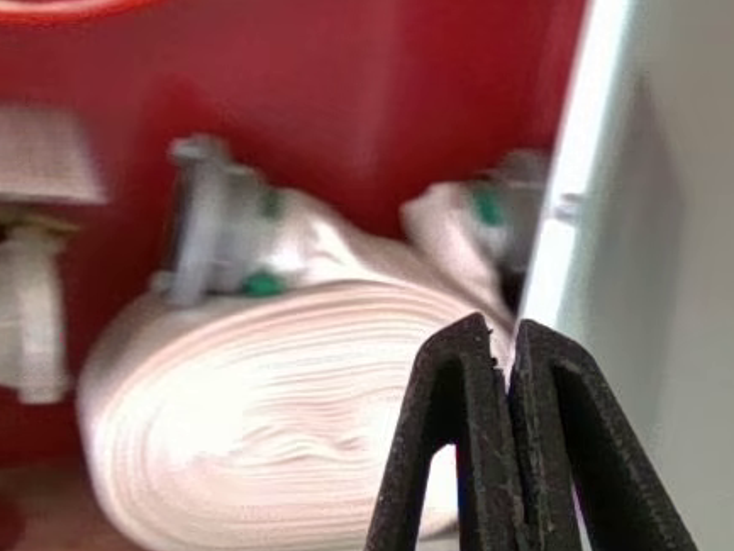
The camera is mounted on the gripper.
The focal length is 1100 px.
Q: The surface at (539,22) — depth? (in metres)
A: ~0.796 metres
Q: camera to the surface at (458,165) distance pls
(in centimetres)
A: ~82.1 centimetres
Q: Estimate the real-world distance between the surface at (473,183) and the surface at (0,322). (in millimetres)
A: ~330 millimetres
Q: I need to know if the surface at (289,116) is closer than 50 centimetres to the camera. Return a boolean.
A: false
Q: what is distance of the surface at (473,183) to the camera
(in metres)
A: ~0.783 metres
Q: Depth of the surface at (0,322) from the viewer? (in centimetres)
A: ~65.1 centimetres
